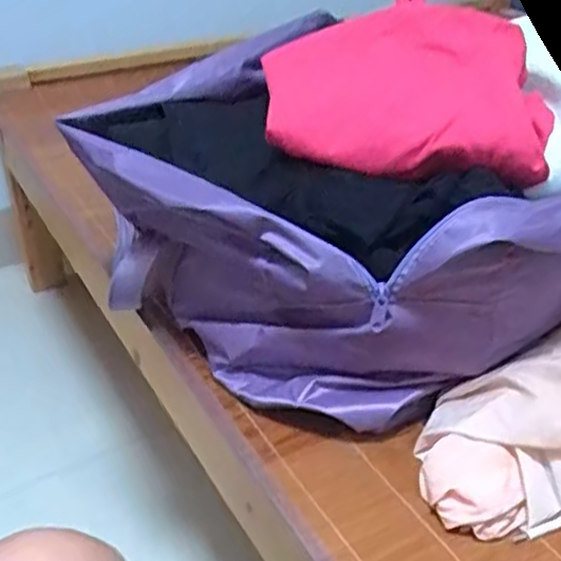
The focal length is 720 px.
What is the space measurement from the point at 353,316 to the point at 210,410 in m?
0.158

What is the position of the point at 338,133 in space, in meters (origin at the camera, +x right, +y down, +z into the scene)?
(0.047, -0.119, 0.580)

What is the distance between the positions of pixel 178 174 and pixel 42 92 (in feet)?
3.339

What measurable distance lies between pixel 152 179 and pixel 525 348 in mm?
342

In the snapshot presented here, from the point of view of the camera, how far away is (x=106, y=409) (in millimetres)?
1379

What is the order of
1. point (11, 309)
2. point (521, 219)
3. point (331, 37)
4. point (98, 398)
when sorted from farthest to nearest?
point (11, 309) > point (98, 398) > point (331, 37) > point (521, 219)

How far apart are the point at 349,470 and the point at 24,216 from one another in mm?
1223

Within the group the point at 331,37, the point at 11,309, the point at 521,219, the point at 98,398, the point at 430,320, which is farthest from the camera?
the point at 11,309

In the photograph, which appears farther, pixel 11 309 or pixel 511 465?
pixel 11 309

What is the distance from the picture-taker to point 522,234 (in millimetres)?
497

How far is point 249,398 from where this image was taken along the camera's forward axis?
0.602m

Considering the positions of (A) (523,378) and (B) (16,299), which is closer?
(A) (523,378)

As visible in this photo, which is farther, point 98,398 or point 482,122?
point 98,398

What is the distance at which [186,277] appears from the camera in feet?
2.293

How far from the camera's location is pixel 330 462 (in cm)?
56.8

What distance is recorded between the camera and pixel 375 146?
1.852ft

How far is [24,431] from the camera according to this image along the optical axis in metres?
1.370

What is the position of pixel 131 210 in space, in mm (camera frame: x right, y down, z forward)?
(-133, -62, 638)

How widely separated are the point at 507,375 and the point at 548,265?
9.0 centimetres

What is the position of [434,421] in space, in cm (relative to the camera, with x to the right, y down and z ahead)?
(12.5, 11.4, 58.5)

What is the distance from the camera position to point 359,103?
0.583 m

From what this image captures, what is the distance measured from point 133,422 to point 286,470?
32.71 inches

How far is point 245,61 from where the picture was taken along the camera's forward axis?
72.9 cm
